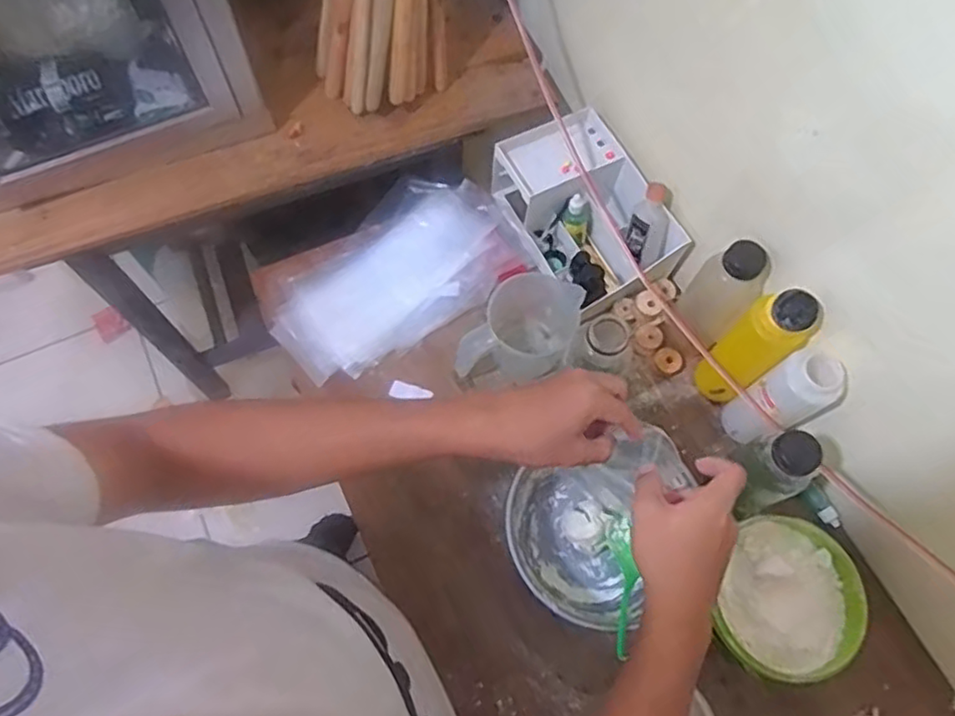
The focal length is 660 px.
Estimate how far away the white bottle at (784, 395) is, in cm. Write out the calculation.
Opposite edges: (724, 432), (842, 363)
Real size ≈ 14.6 cm
Size in pixels = sqrt((842 - 724)^2 + (432 - 363)^2) = 137 px
Depth = focal length * real size / size in pixels = 660 * 14.6 / 137 = 70.3 cm
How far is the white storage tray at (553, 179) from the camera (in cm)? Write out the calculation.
Opposite edges: (528, 130), (642, 289)
Real size ≈ 25.3 cm
Size in pixels = sqrt((642 - 528)^2 + (289 - 130)^2) = 196 px
Depth = focal length * real size / size in pixels = 660 * 25.3 / 196 = 85.2 cm
